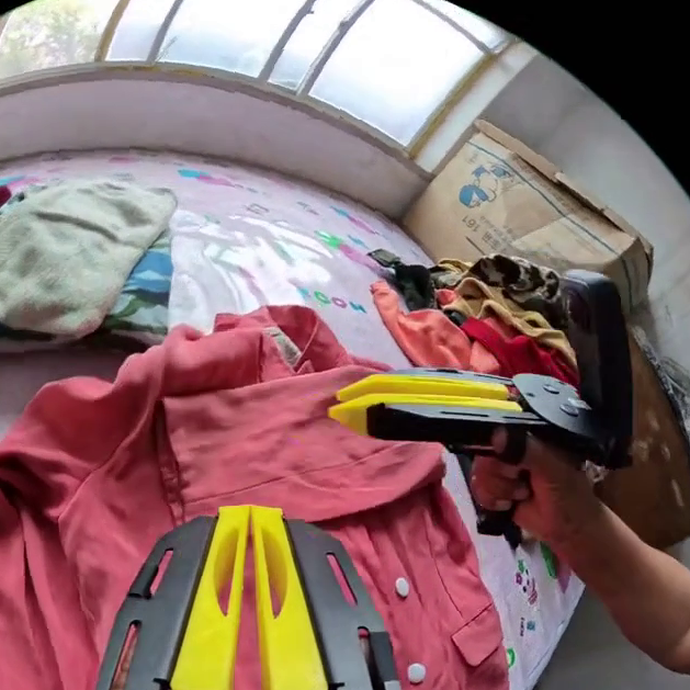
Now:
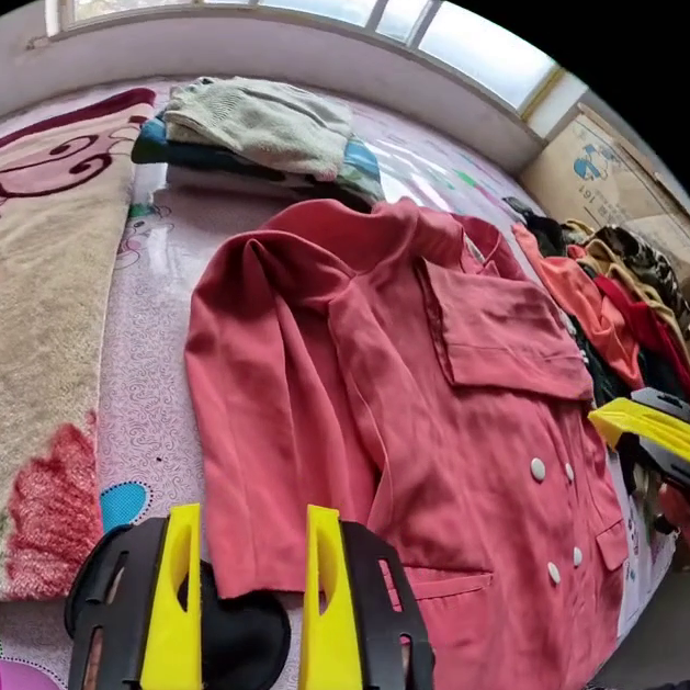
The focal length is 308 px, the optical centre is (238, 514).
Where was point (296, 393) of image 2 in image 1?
[37, 618]
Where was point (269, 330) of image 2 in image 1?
[14, 554]
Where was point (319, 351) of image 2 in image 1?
[62, 564]
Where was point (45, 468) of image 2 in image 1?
out of view
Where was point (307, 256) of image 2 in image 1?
[39, 466]
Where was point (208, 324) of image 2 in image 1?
out of view
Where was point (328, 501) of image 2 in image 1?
out of view
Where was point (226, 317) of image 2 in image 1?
out of view
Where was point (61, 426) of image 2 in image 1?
out of view
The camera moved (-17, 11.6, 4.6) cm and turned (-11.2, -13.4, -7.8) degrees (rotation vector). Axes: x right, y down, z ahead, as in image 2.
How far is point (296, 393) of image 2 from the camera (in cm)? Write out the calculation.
Same point in image 1: (37, 618)
Lens distortion: too large to triangulate
Depth ≈ 23.0 cm
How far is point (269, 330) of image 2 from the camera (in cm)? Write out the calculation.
Same point in image 1: (14, 554)
Lens distortion: too large to triangulate
Depth ≈ 23.3 cm
